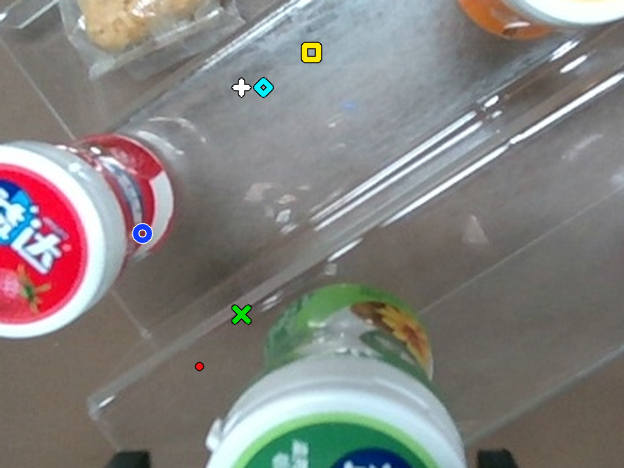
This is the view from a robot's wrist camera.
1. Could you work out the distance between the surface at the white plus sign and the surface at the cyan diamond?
0.011 meters
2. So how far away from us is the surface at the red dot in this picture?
0.217 meters
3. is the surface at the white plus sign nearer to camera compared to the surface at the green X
No
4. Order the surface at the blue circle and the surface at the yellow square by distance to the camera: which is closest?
The surface at the blue circle
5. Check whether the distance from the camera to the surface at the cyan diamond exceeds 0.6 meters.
No
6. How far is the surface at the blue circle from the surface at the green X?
0.049 meters
